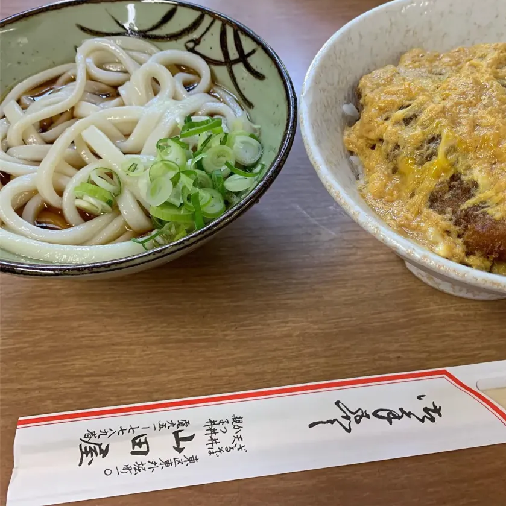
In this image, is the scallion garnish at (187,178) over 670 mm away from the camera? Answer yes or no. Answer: no
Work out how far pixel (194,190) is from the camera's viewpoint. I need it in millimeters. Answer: about 271 mm
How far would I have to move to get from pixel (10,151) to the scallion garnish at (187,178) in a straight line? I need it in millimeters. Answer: about 91 mm
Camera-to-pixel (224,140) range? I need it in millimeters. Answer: about 288 mm
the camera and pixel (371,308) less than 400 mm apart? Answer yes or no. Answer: yes
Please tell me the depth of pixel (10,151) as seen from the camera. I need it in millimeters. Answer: about 307 mm
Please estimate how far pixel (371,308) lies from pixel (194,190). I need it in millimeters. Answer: about 87 mm
